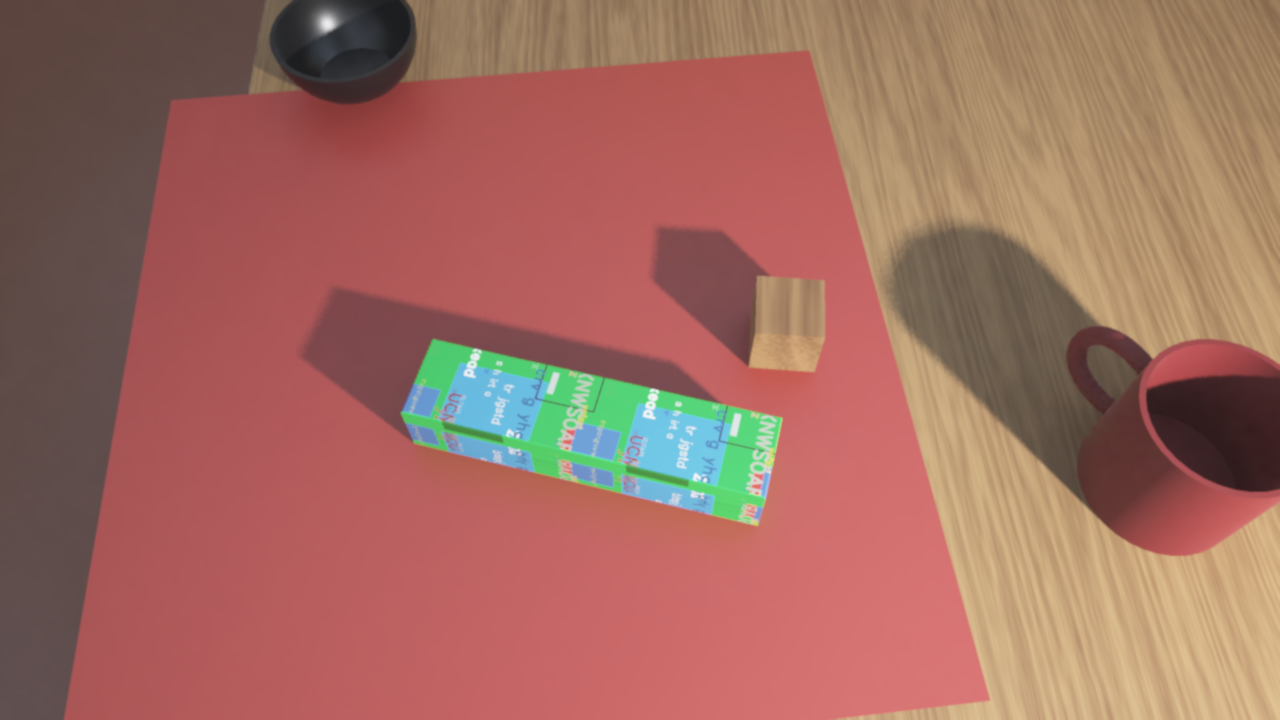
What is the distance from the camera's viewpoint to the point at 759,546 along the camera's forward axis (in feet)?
1.63

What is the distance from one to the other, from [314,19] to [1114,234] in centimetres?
52.5

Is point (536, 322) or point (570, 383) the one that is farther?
point (536, 322)

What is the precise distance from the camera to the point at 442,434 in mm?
504

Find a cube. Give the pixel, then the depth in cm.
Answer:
(787, 323), 52.1 cm

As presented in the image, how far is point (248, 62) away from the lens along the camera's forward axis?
1750 mm

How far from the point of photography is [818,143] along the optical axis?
0.63 m

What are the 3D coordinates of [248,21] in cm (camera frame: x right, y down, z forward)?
(-71.2, -61.5, 180.2)

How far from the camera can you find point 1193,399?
1.674 ft

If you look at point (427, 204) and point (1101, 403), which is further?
point (427, 204)

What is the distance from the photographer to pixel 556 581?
0.49 meters

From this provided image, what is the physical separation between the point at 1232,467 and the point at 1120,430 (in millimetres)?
91

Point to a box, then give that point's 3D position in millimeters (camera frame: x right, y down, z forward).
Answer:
(593, 430), at (-23, 35, 489)

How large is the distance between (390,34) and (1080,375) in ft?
1.57

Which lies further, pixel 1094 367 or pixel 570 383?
pixel 1094 367

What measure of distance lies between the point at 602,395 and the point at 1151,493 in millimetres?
264

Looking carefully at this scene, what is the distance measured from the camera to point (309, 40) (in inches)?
25.78

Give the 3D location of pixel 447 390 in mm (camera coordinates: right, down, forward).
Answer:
(-97, 15, 500)

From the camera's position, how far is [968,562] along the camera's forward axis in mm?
493
